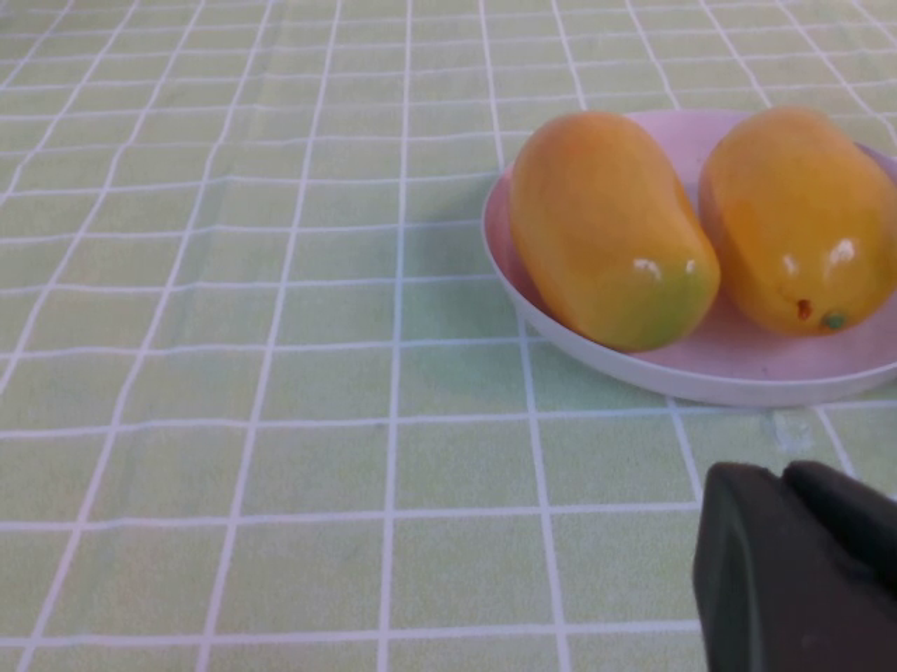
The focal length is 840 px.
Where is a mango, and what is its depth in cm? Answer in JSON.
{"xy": [614, 251], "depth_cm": 27.2}
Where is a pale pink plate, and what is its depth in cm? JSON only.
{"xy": [730, 363], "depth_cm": 30.2}
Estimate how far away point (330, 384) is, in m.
0.307
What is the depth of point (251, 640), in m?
0.234
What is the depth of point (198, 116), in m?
0.469
